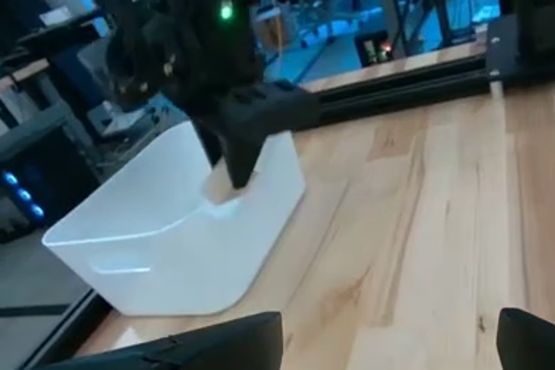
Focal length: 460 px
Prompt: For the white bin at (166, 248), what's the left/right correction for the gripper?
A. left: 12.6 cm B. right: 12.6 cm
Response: A. left: 12.6 cm

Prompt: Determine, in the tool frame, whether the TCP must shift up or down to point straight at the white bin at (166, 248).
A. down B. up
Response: A. down

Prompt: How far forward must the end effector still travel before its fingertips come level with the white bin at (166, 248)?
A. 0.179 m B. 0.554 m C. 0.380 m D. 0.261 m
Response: A. 0.179 m

